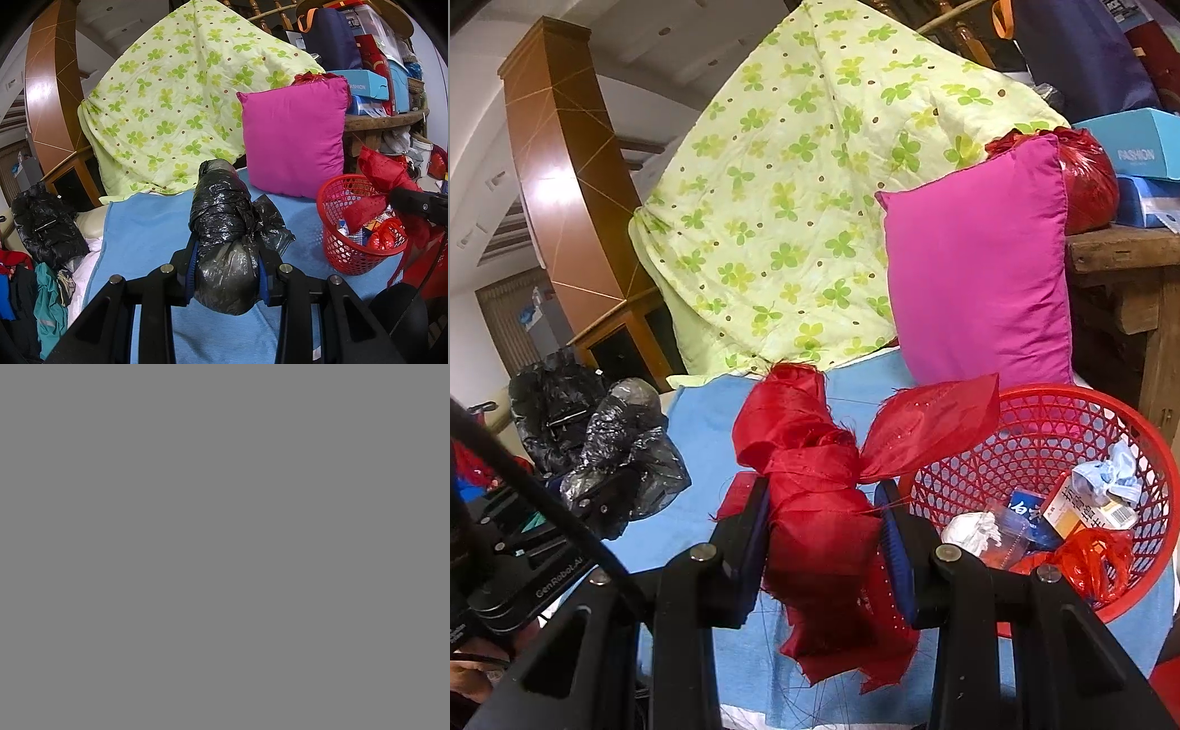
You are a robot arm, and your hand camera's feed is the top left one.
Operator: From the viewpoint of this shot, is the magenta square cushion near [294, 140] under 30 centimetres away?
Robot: No.
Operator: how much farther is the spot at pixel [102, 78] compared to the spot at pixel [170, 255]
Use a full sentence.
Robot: The depth of the spot at pixel [102, 78] exceeds that of the spot at pixel [170, 255] by 30.7 centimetres.
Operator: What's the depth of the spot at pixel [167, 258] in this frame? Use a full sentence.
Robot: Seen from the camera, the spot at pixel [167, 258] lies at a depth of 47.0 centimetres.
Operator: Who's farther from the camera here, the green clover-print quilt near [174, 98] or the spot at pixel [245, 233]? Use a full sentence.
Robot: Of the green clover-print quilt near [174, 98] and the spot at pixel [245, 233], the more remote from the camera is the green clover-print quilt near [174, 98].
